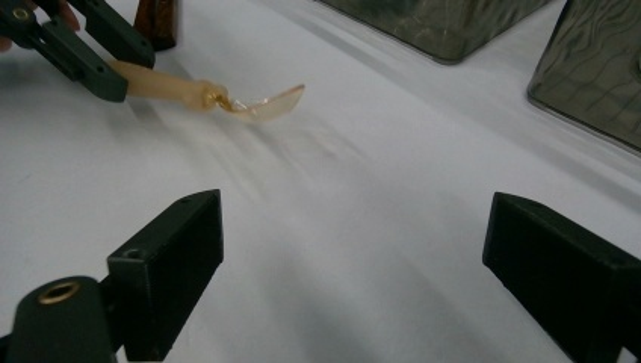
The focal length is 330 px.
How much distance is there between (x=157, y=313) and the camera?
0.064 metres

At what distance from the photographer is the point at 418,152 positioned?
0.531 feet

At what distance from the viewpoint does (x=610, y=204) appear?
0.133 m

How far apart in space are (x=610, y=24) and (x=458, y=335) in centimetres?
13.6

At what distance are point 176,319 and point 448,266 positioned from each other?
99 millimetres

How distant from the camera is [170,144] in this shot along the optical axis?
18.6cm

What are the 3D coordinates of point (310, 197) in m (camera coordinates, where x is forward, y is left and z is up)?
(0.154, 0.004, -0.007)

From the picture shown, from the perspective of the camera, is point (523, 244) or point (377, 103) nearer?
point (523, 244)

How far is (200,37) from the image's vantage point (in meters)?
0.253

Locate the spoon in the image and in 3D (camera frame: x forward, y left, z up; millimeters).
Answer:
[197, 94], at (174, 65, 47)

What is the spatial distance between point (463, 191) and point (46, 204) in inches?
8.23

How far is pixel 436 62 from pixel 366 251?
0.435ft

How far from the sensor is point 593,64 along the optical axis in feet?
0.466

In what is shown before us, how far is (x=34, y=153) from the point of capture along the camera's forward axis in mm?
196

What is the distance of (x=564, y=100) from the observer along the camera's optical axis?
0.159m

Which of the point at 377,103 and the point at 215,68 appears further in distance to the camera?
the point at 215,68

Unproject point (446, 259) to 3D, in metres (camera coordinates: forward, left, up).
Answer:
(0.129, -0.050, -0.030)

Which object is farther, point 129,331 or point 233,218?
point 233,218
